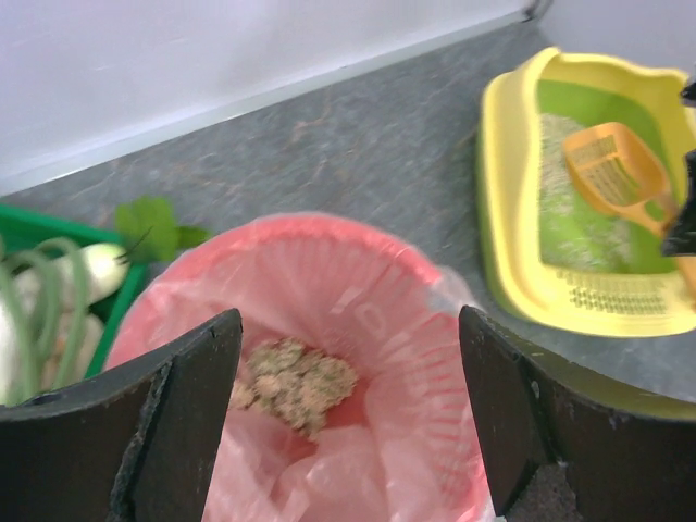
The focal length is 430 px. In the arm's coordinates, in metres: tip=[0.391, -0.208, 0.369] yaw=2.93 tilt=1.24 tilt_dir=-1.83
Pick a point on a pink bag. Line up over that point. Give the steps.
Pink bag: pixel (330, 282)
Where the gripper would land: (310, 392)
Error right in the image ≈ 0.008 m
Error up in the image ≈ 0.080 m
Image right, in the arm's axes = (cos(yaw), sin(yaw)) = (cos(2.93), sin(2.93)) = (-0.978, 0.210)
Image up, in the arm's axes = (-sin(yaw), cos(yaw)) = (-0.210, -0.978)
Move = error right × image right + error up × image up = 0.008 × (-0.978, 0.210) + 0.080 × (-0.210, -0.978) = (-0.025, -0.077) m
New position = tip + move = (0.391, -0.208) + (-0.025, -0.077) = (0.366, -0.285) m
Length of the move = √((-0.025)² + (-0.077)²) = 0.081 m
Lined up before moving (within 0.02 m)? 0.081 ≥ 0.02, so no
